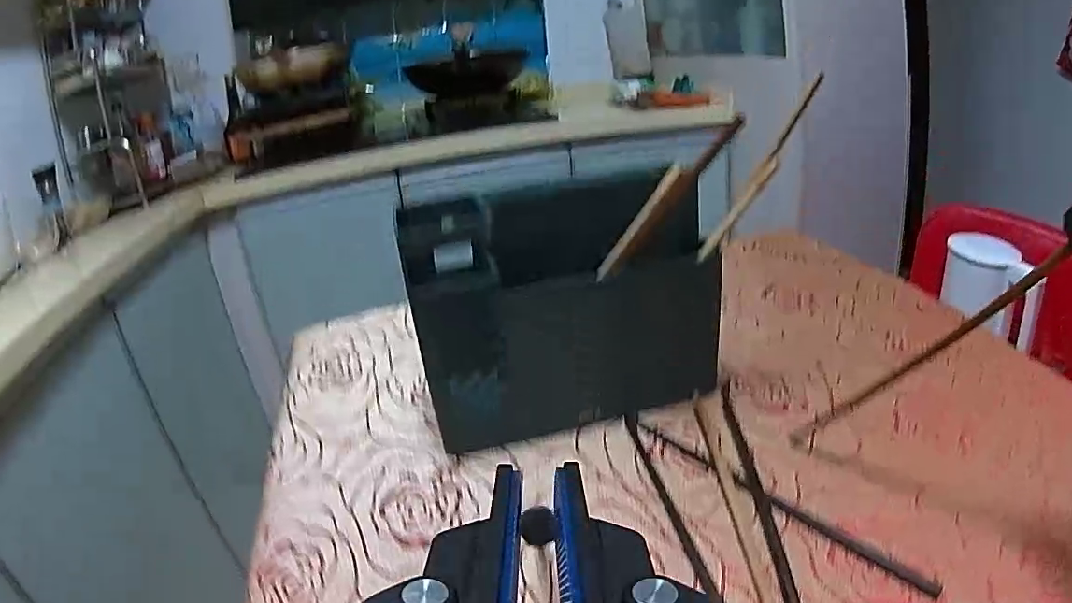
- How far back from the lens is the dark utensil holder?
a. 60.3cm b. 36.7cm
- b
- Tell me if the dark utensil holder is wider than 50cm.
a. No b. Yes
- a
